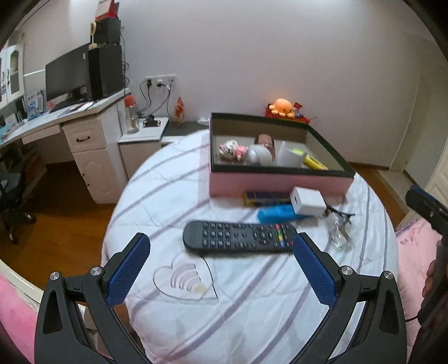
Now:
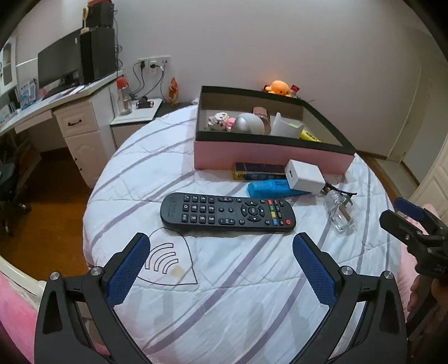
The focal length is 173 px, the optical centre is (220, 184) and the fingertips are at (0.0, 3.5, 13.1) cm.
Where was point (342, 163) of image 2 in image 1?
[342, 185]
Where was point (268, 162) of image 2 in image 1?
[275, 189]
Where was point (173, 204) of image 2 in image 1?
[194, 231]
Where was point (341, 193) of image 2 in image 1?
[341, 214]
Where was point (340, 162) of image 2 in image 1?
[340, 185]
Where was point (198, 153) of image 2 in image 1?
[212, 182]
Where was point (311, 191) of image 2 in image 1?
[313, 215]
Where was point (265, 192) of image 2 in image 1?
[273, 217]
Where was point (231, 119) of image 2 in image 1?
[241, 148]
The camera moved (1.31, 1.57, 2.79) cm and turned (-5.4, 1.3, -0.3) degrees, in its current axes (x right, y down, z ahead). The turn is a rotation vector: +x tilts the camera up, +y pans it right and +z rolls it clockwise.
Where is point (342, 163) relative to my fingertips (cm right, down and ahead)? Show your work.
Same point in image 1: (342, 185)
Lens distortion: too large to triangulate
Depth by eye ~ 25.3 cm
Right of the camera ~ 21.9 cm
Down from the camera ~ -3.7 cm
From the fingertips = (right, down, depth) - fingertips = (21.9, -3.7, 25.3) - (0.0, 3.5, 13.1) = (21.9, -7.2, 12.2) cm
If I closed now, would that point be between the fingertips? no
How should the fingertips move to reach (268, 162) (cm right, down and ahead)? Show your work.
Same point in image 1: (275, 189)
Lens distortion: too large to triangulate
Depth by eye ~ 24.4 cm
Right of the camera ~ 7.1 cm
Down from the camera ~ -3.2 cm
From the fingertips = (right, down, depth) - fingertips = (7.1, -3.2, 24.4) - (0.0, 3.5, 13.1) = (7.1, -6.7, 11.3) cm
If I closed now, would that point be between the fingertips? no
